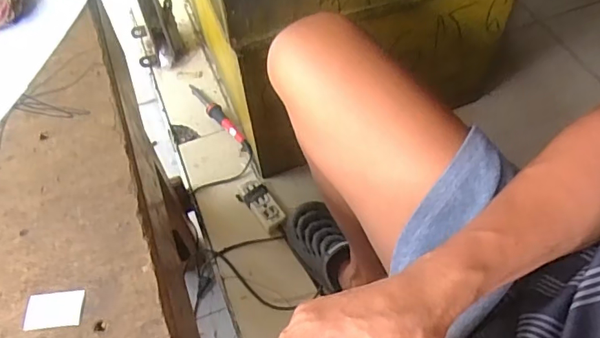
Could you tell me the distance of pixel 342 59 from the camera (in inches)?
17.03

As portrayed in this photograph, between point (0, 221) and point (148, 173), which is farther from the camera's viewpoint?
point (148, 173)

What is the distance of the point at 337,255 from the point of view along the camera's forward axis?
0.738 metres

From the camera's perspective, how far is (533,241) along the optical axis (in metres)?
0.331

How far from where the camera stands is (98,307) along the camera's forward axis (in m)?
0.324

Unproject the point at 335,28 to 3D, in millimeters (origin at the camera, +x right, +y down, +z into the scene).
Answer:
(33, -127, 448)

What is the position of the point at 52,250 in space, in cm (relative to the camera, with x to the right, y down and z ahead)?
(-17.4, 5.7, 34.7)

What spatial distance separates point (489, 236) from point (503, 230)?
0.011m

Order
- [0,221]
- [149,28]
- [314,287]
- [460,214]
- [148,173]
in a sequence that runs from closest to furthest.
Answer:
[0,221] → [460,214] → [148,173] → [314,287] → [149,28]

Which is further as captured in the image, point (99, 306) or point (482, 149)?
point (482, 149)

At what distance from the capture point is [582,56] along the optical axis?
3.562 ft

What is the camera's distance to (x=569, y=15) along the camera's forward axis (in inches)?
45.44

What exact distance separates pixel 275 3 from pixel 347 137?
10.56 inches

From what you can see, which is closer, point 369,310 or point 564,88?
point 369,310

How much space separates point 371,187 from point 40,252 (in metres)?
0.270

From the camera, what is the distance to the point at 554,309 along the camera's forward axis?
0.335 m

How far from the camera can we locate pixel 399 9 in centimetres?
72.2

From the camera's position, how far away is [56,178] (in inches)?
14.97

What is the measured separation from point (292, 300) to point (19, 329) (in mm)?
530

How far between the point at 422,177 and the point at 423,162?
0.013 m

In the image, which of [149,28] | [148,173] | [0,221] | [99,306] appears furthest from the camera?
[149,28]

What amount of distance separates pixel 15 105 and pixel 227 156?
22.60 inches

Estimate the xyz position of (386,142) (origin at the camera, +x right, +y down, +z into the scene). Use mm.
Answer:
(76, -23, 429)
